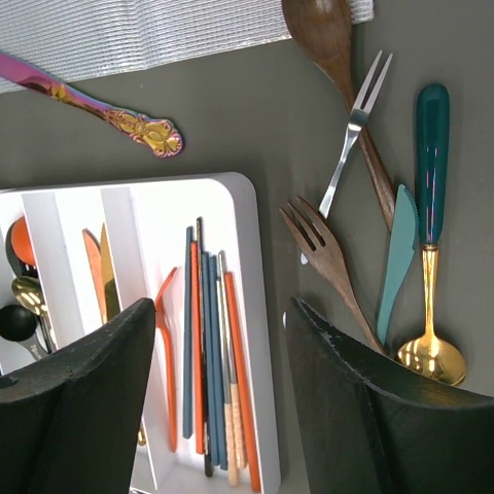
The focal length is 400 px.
[INFO] gripper tip distance to the iridescent knife located at (154, 133) (metres): 0.173
[INFO] lateral move to align with the wooden fork located at (317, 242) (metres; use signs: + is right): +0.058
[INFO] fingertip distance (the teal handle located at (433, 97)) (metres): 0.156
[INFO] end effector advance needed to reach the small silver fork located at (363, 105) (metres): 0.122
[INFO] the teal knife located at (404, 237) side relative to gripper (left/right): right
[INFO] the small silver fork located at (363, 105) lateral side relative to the gripper: right
[INFO] fingertips to the teal knife located at (404, 237) along approach axis (metres): 0.071
